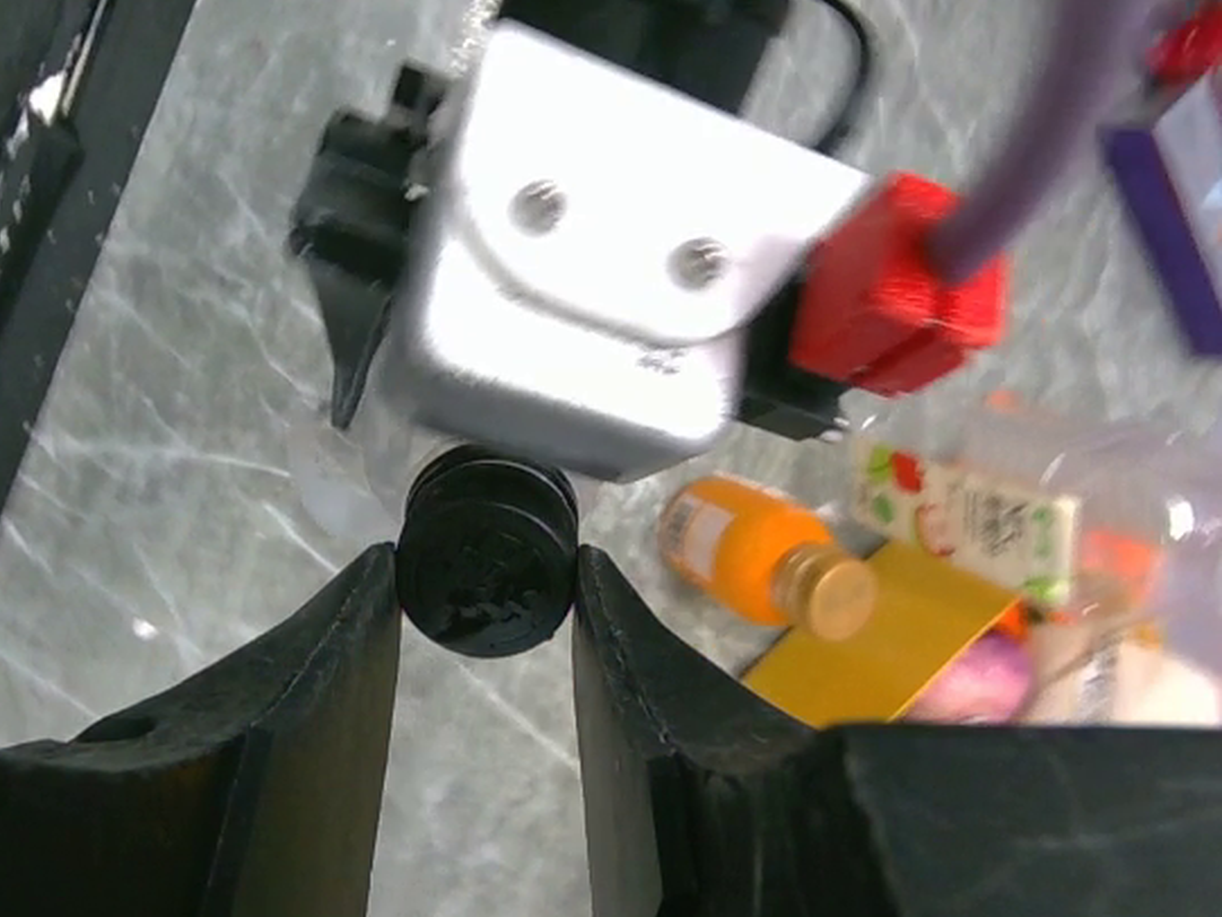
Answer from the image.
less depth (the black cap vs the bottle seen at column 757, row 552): black cap
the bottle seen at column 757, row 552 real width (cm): 6.1
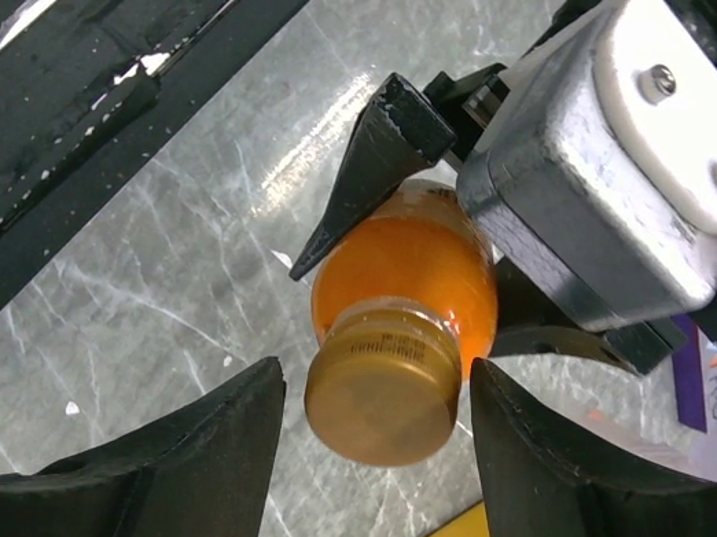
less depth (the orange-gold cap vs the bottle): orange-gold cap
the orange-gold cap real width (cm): 3.7
